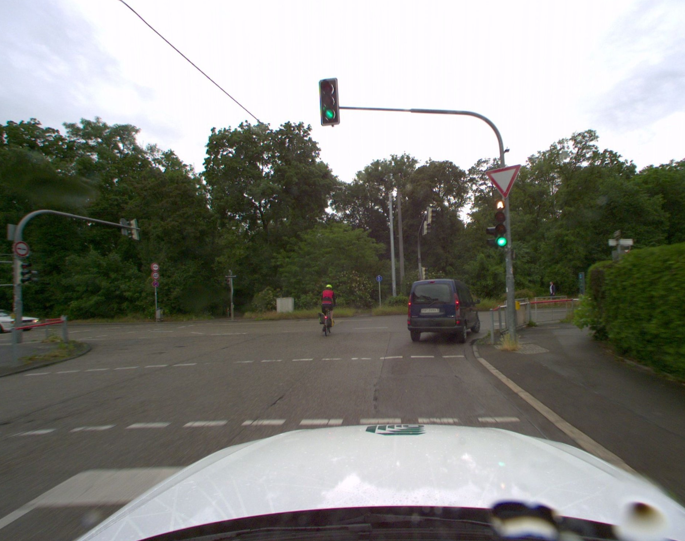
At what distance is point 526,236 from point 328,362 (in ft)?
119

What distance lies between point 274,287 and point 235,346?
23149 millimetres

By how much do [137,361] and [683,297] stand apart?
1142 centimetres

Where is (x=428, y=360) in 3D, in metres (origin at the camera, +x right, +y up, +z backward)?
(1.84, -1.86, -7.24)

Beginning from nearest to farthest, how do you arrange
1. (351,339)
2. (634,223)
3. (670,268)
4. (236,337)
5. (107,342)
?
1. (670,268)
2. (351,339)
3. (236,337)
4. (107,342)
5. (634,223)

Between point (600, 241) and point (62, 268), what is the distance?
48511 mm

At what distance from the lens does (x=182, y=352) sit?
1074 centimetres

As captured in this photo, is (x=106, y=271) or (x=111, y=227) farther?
(x=111, y=227)

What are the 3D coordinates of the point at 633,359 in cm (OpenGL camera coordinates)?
(508, -153, -550)

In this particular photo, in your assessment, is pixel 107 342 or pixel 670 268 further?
pixel 107 342

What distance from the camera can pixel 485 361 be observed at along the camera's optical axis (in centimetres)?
676

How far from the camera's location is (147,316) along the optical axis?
3245cm

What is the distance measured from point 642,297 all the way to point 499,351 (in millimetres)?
3125

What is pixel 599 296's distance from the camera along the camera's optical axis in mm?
6817

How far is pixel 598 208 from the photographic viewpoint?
30301 millimetres

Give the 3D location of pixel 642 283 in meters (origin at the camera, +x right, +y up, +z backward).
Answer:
(4.63, -0.19, -4.90)

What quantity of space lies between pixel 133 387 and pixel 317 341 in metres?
5.30

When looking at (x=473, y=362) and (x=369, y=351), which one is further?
(x=369, y=351)

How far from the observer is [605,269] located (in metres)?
6.03

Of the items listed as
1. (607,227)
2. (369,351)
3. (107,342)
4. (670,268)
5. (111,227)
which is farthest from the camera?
(111,227)

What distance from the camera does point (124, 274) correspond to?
34337 millimetres

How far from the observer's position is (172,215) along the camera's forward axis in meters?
34.9

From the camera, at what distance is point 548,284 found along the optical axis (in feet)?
95.0
